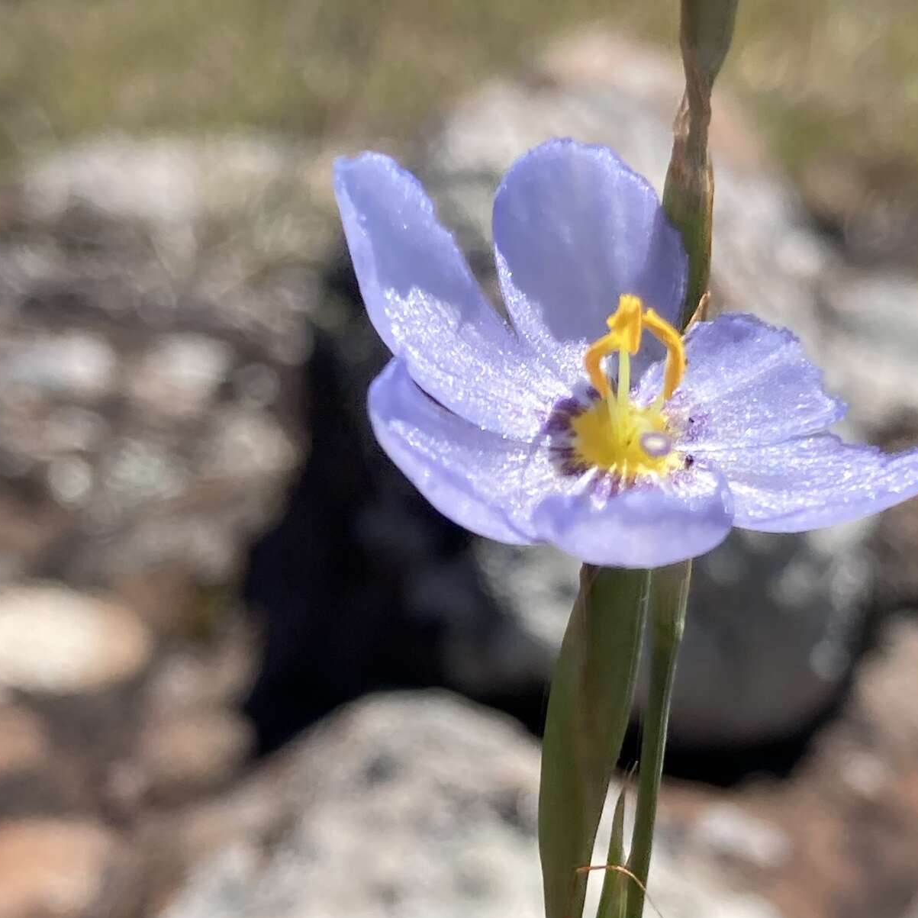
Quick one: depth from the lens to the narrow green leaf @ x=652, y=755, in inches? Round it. The range from the camera to the narrow green leaf @ x=652, y=755 is 5 in.
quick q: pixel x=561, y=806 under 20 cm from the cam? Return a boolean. true
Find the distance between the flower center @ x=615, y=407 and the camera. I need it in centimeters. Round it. In camera coordinates, the flower center @ x=615, y=407 has a depth of 13 cm.
